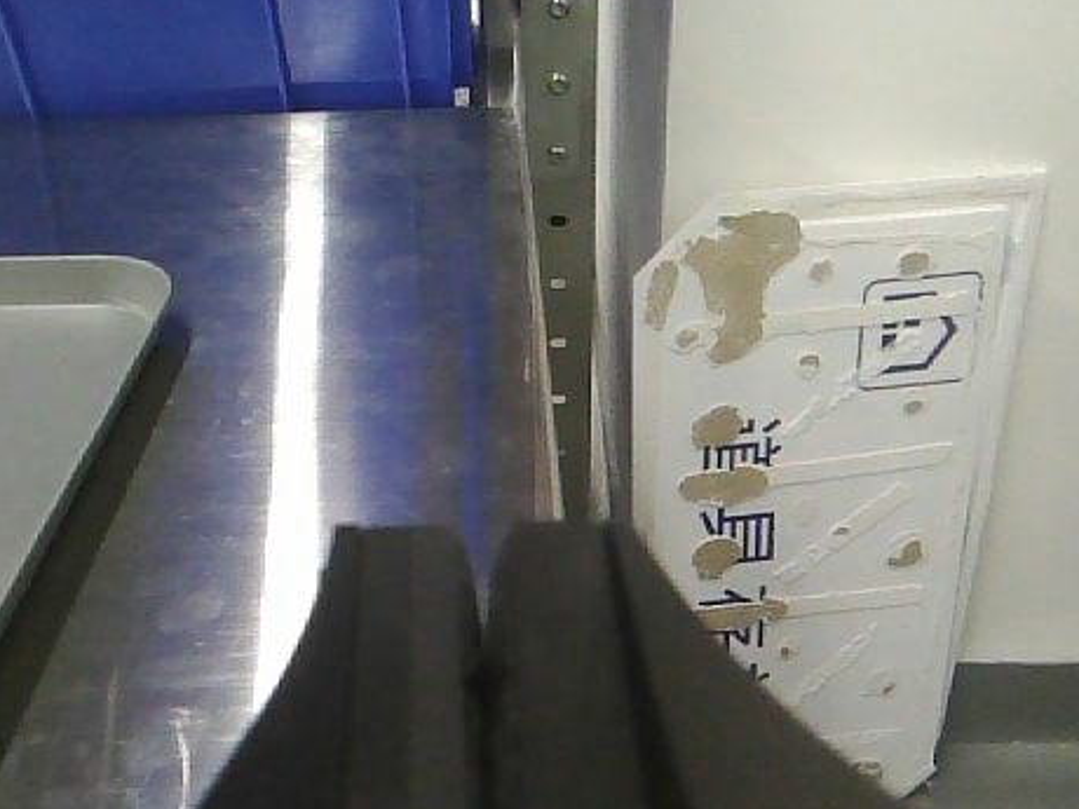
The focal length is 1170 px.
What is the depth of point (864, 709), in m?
1.018
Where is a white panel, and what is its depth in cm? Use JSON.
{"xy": [833, 467], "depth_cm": 91.7}
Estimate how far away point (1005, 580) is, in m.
1.004
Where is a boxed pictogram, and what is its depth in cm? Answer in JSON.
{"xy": [911, 334], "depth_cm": 87.7}
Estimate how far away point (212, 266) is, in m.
0.454
